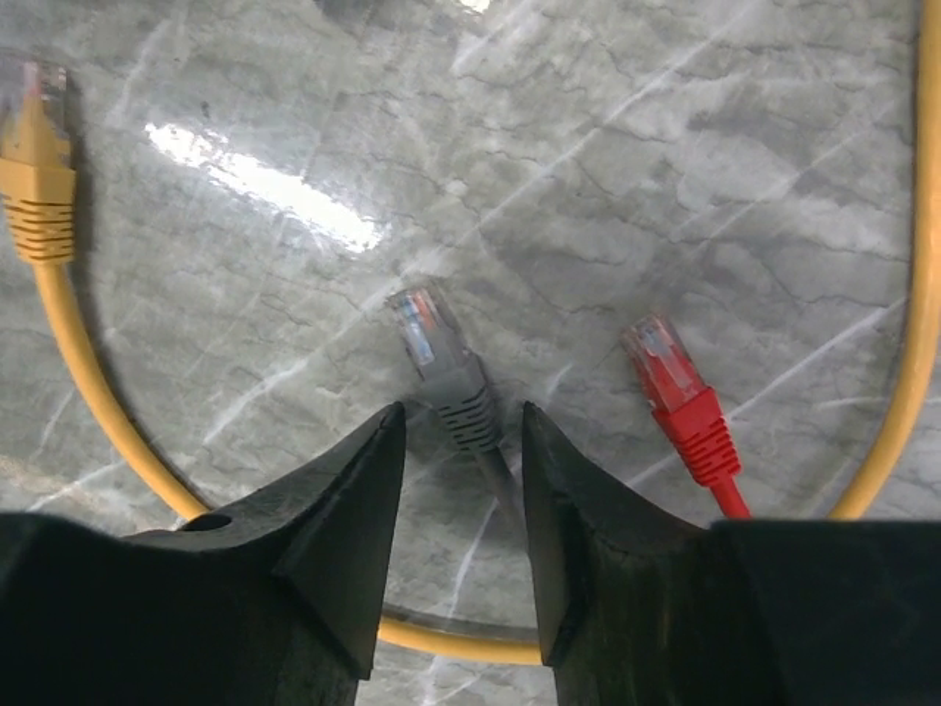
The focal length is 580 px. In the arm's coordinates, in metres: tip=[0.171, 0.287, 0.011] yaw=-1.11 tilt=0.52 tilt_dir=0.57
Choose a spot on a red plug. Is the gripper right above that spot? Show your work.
Red plug: pixel (687, 412)
Going straight down, the gripper lands at: (460, 421)
Error right in the picture ≈ 0.054 m
Error up in the picture ≈ 0.009 m
Picture right, in the arm's axes = (cos(yaw), sin(yaw)) = (cos(-1.11), sin(-1.11)) = (0.445, -0.896)
Picture up, in the arm's axes = (-sin(yaw), cos(yaw)) = (0.896, 0.445)
Move = error right × picture right + error up × picture up = 0.054 × (0.445, -0.896) + 0.009 × (0.896, 0.445) = (0.032, -0.044) m
New position = tip + move = (0.171, 0.287) + (0.032, -0.044) = (0.203, 0.243) m
Length of the move = √(0.032² + (-0.044)²) = 0.054 m
Lined up (within 0.02 m)? 0.054 ≥ 0.02, so no
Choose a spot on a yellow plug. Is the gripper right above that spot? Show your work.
Yellow plug: pixel (37, 180)
Going straight down, the gripper lands at: (460, 421)
Error right in the picture ≈ -0.089 m
Error up in the picture ≈ 0.061 m
Picture right, in the arm's axes = (cos(yaw), sin(yaw)) = (cos(-1.11), sin(-1.11)) = (0.445, -0.896)
Picture up, in the arm's axes = (-sin(yaw), cos(yaw)) = (0.896, 0.445)
Move = error right × picture right + error up × picture up = -0.089 × (0.445, -0.896) + 0.061 × (0.896, 0.445) = (0.015, 0.107) m
New position = tip + move = (0.171, 0.287) + (0.015, 0.107) = (0.186, 0.394) m
Length of the move = √(0.015² + 0.107²) = 0.108 m
Lined up (within 0.02 m)? 0.108 ≥ 0.02, so no
